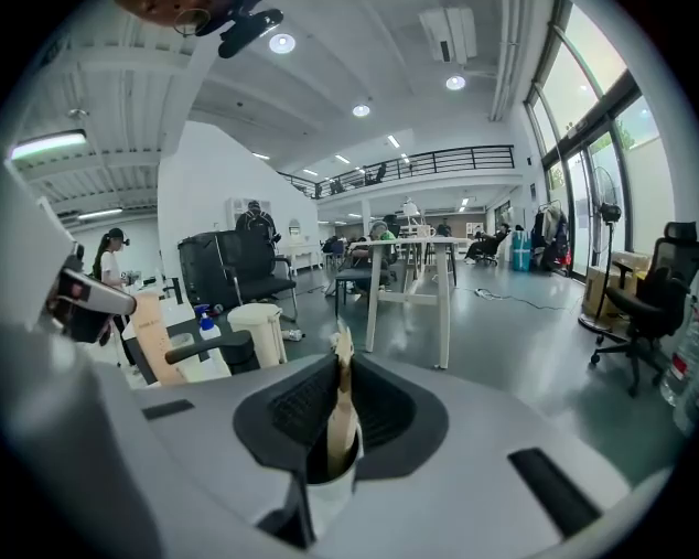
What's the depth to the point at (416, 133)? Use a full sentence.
In this image, the depth of the point at (416, 133) is roughly 4.23m.

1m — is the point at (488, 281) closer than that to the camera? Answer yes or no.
no

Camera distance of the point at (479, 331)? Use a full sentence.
The point at (479, 331) is at a depth of 1.11m.

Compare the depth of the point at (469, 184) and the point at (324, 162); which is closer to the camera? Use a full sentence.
Between the point at (469, 184) and the point at (324, 162), the one closer to the camera is the point at (469, 184).

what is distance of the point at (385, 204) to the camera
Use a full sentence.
The camera is separated from the point at (385, 204) by 6.01m.

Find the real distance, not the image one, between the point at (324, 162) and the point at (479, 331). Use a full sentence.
The point at (324, 162) and the point at (479, 331) are 7.69m apart.

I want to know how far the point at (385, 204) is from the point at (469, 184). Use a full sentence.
Measured point to point, the point at (385, 204) and the point at (469, 184) are 3.04m apart.

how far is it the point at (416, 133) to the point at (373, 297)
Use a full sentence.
The segment joining the point at (416, 133) and the point at (373, 297) has a length of 6.27m.

